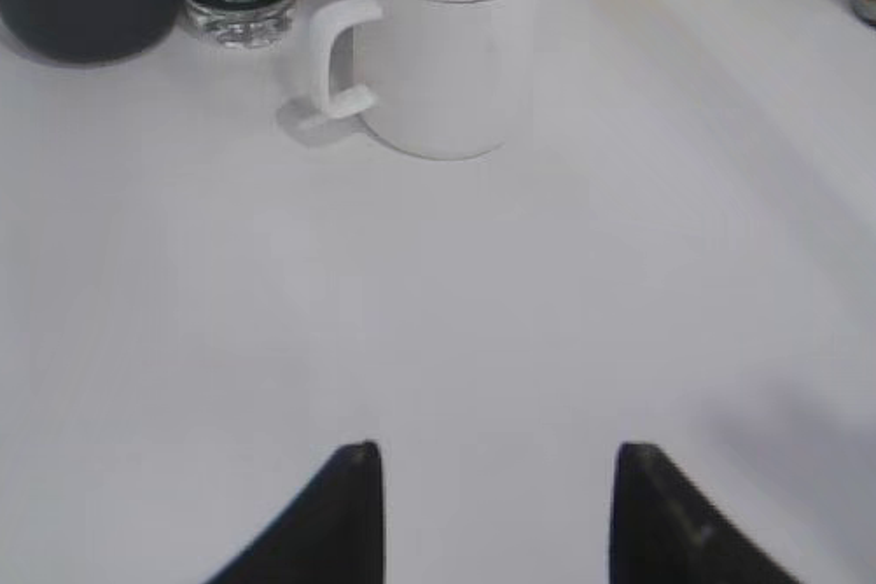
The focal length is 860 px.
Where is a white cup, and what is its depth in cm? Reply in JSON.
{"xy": [439, 11], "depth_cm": 36.0}
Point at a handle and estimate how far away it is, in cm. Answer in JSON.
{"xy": [347, 14], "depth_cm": 36.6}
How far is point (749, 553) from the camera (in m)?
0.088
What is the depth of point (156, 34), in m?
0.446
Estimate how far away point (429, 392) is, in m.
0.331
